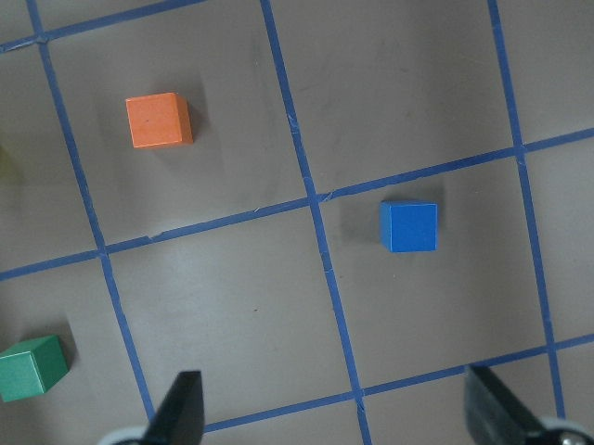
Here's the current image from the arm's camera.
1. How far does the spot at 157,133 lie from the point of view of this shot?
Approximately 42.6 centimetres
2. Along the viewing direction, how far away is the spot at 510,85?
Approximately 47.2 centimetres
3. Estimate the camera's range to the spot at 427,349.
Approximately 51.0 centimetres
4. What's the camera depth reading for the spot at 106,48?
Approximately 46.0 centimetres
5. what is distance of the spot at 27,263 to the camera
Approximately 49.0 centimetres
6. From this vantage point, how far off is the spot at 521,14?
Approximately 46.2 centimetres
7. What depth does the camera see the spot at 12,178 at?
Approximately 47.7 centimetres
